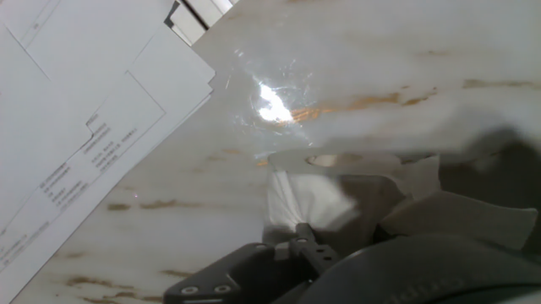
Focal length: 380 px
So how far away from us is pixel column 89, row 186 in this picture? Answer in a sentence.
The distance between the camera and pixel column 89, row 186 comes out to 326 millimeters.
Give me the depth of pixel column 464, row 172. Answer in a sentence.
Seen from the camera, pixel column 464, row 172 lies at a depth of 301 millimeters.
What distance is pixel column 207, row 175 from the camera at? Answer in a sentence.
The photo places pixel column 207, row 175 at a depth of 318 millimeters.
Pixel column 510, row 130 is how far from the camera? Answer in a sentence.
In this image, the depth of pixel column 510, row 130 is roughly 296 millimeters.
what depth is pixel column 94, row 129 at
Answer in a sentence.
Pixel column 94, row 129 appears at a camera distance of 323 millimeters.
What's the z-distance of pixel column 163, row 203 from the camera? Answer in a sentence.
The distance between the camera and pixel column 163, row 203 comes out to 322 millimeters.
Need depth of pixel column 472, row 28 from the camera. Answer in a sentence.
From the look of it, pixel column 472, row 28 is 294 millimeters from the camera.
